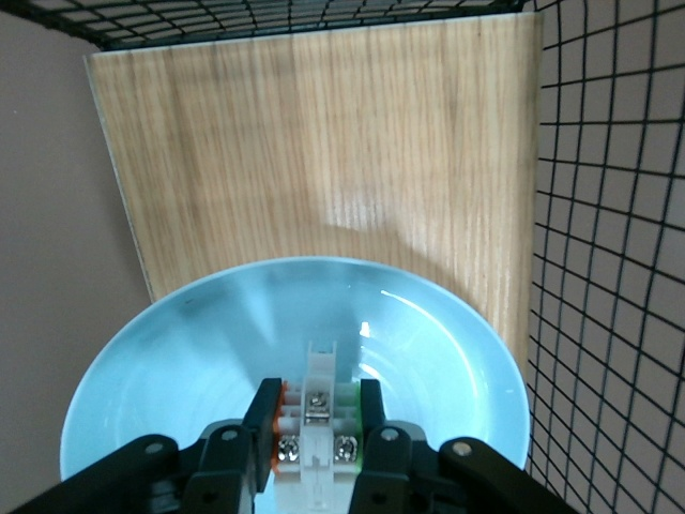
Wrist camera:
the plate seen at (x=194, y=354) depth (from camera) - 154 millimeters
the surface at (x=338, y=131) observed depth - 148 millimeters
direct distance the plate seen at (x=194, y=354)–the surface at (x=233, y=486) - 75 millimeters
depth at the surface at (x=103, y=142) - 279 millimeters
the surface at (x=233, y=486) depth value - 88 millimeters
